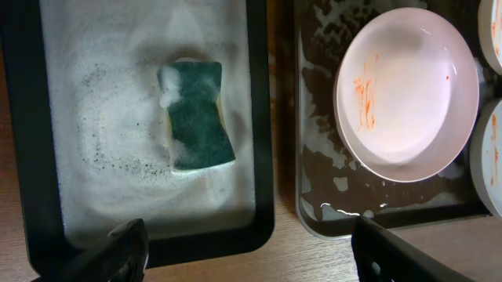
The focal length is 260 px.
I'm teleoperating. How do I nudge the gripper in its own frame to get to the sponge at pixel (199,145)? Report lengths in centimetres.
Shift 4.3cm to the left, 2.4cm down and 11.9cm forward.
